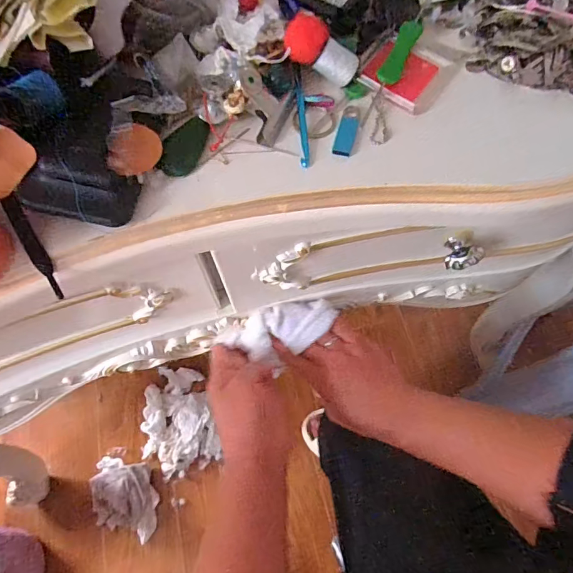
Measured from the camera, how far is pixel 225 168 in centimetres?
27.7

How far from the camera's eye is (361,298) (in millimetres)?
445

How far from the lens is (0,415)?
1.330ft

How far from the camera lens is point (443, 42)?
1.071 ft

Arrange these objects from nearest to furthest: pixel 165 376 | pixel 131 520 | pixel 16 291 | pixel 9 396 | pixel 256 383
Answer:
pixel 16 291, pixel 256 383, pixel 9 396, pixel 131 520, pixel 165 376

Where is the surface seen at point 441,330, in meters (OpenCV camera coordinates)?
(0.386, 0.110, 1.042)

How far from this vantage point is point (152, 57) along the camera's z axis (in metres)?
0.28

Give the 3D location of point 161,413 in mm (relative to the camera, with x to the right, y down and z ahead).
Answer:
(-278, 280, 922)

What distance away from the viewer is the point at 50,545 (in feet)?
2.75

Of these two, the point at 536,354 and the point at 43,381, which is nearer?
the point at 43,381

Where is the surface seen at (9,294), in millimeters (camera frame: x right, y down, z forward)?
(-171, 5, 255)

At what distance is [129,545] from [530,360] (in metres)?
0.83

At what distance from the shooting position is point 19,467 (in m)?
0.79

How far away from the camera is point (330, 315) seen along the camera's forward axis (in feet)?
1.33

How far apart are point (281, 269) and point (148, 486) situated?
28.77 inches

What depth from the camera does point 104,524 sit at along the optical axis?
84.5 cm

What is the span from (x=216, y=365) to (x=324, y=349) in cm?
10.5

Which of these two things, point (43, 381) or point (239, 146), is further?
point (43, 381)

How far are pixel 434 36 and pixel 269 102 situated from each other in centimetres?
15.6

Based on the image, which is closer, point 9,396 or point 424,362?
point 9,396

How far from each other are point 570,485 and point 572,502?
0.01 metres

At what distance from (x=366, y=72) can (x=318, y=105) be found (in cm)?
4.3

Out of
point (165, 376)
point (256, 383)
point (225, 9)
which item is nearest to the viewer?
point (225, 9)
